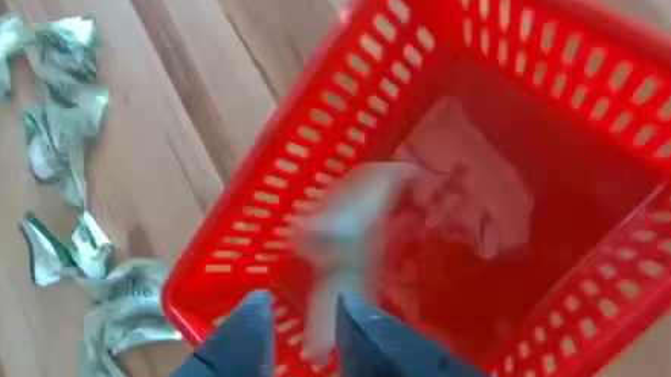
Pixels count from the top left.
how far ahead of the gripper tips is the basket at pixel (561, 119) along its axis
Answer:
7.3 cm
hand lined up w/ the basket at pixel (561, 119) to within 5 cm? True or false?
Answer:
false
